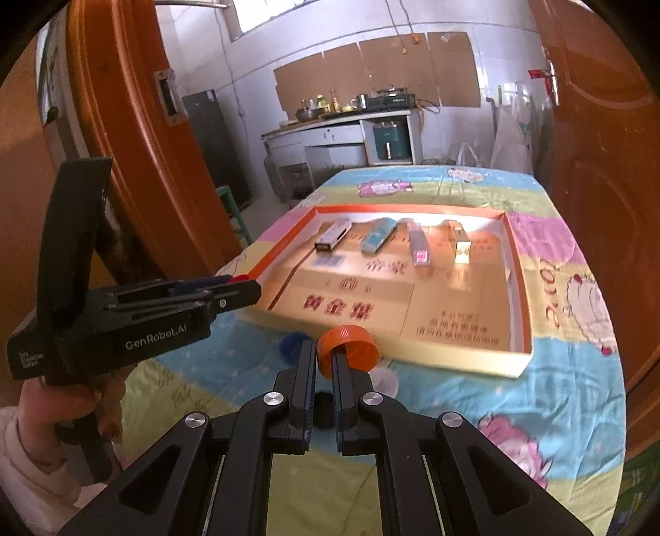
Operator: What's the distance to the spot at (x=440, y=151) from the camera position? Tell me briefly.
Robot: Somewhere near 168cm.
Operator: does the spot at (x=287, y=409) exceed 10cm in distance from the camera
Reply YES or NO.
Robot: NO
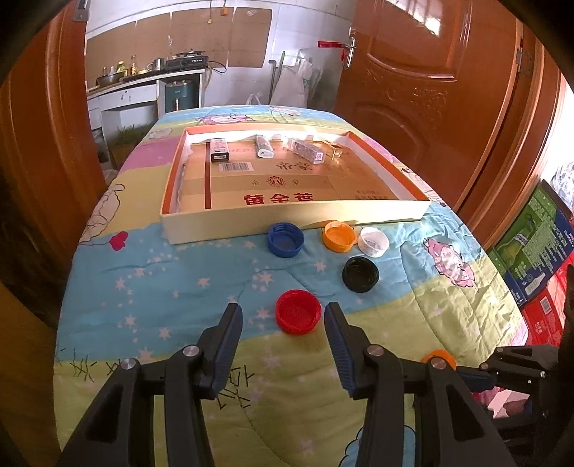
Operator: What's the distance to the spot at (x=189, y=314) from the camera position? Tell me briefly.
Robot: Somewhere near 14cm.
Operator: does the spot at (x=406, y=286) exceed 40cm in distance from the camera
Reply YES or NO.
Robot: NO
